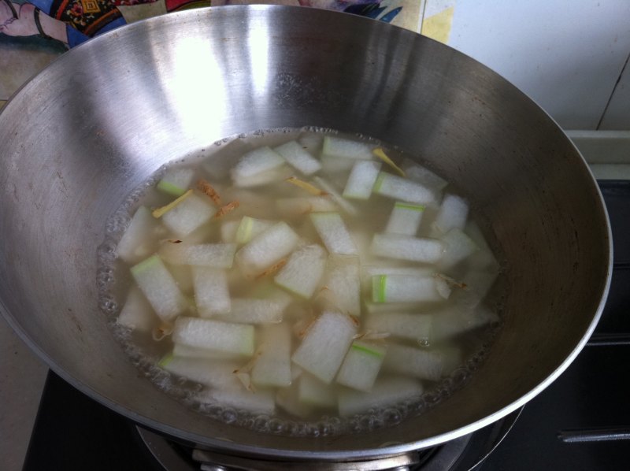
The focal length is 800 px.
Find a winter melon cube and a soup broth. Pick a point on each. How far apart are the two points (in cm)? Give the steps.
Winter melon cube: at (379, 394), depth ≈ 43.3 cm
Soup broth: at (299, 283), depth ≈ 47.0 cm
Gap across the image ≈ 7.3 cm
Depth gap = 47.0 - 43.3 = 3.7 cm
Straight-line distance = sqrt(gap across the image^2 + depth gap^2) = sqrt(7.3^2 + 3.7^2) = 8.2 cm
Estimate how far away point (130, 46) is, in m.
0.488
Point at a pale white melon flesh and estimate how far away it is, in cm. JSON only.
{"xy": [214, 335], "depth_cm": 44.8}
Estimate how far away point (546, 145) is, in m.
0.465
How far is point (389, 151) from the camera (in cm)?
55.3
